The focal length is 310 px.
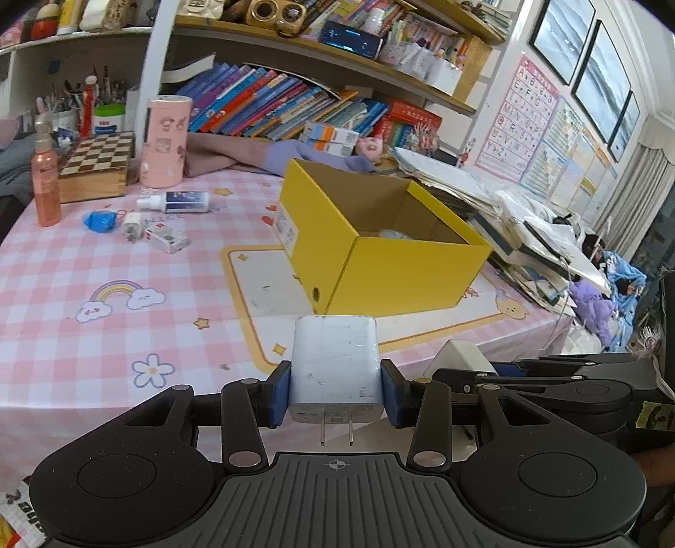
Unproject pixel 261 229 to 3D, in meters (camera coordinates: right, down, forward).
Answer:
(-0.122, -0.097, 0.482)

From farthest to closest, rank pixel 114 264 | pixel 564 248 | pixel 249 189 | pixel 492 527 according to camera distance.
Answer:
pixel 564 248, pixel 249 189, pixel 114 264, pixel 492 527

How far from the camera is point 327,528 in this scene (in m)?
0.042

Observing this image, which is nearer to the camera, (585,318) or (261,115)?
(261,115)

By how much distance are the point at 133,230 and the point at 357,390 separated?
0.384m

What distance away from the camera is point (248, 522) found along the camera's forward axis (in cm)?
4.2

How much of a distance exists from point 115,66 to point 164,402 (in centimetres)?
99.5

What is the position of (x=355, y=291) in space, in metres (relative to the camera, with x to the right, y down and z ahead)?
(0.019, 0.001, 0.349)

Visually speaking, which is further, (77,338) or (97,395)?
(77,338)

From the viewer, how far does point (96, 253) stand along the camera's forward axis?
1.048 feet

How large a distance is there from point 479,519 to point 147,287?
36.8 cm

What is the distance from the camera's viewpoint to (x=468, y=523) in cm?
4.1

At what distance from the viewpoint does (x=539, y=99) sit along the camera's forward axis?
1254 mm

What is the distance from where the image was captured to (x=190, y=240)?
0.404 meters

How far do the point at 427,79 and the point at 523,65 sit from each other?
0.919 m

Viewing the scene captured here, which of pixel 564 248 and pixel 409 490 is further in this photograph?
pixel 564 248

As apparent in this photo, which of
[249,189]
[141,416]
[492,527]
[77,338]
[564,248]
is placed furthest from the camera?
[564,248]

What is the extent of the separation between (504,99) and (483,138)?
252 millimetres

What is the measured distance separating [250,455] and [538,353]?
0.831m

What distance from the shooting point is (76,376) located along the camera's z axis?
0.665 ft

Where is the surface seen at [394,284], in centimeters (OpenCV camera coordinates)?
(6.5, -0.8, 36.8)

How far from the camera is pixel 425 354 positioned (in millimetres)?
382

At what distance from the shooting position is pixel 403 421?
0.326 feet
